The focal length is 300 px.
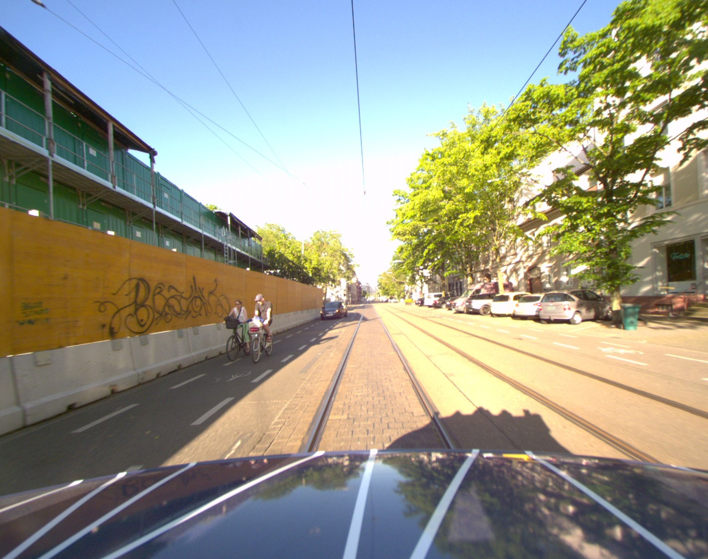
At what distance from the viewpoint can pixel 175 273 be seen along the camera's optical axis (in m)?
8.12

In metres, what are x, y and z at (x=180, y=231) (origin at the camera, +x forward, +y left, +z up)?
(18.56, 9.94, 2.69)

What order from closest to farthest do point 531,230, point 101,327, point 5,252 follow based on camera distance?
1. point 5,252
2. point 101,327
3. point 531,230

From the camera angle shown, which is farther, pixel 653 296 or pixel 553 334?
pixel 653 296

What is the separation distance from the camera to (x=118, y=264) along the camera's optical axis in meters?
6.32

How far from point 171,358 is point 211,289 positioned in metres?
2.76

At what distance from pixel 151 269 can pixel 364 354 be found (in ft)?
18.7

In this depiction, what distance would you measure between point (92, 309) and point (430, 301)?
37924mm

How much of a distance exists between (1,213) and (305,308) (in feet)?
51.4

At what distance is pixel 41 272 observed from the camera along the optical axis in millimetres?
4932

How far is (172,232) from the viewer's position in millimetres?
18381

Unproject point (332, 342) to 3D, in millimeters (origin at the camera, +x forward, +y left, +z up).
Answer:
(11911, 786, -2538)

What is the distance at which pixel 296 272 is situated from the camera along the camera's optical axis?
37383 millimetres

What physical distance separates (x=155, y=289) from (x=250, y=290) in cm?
560

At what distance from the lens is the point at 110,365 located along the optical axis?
5.93 meters

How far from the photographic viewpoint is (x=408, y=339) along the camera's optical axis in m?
11.8

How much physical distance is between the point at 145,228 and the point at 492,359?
16.8 m

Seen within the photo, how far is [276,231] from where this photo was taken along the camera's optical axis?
261 ft

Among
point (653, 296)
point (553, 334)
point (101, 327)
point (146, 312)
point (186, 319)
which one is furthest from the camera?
point (653, 296)

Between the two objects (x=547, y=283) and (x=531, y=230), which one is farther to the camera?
(x=531, y=230)

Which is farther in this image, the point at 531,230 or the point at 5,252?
the point at 531,230

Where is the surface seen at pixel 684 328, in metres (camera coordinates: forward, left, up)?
(10.39, -12.56, -1.86)

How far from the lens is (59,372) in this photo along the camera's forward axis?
501 centimetres
